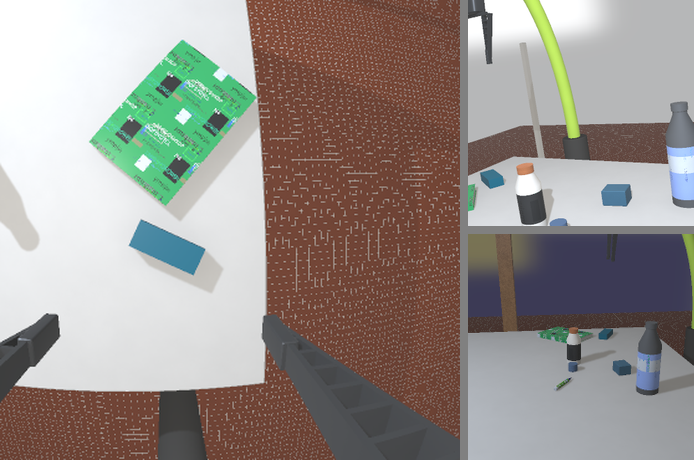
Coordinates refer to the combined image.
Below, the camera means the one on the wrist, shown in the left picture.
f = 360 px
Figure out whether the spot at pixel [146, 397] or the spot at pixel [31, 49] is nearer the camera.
spot at pixel [31, 49]
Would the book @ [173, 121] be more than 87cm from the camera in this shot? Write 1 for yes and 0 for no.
0
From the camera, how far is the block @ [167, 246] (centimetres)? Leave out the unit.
45.0
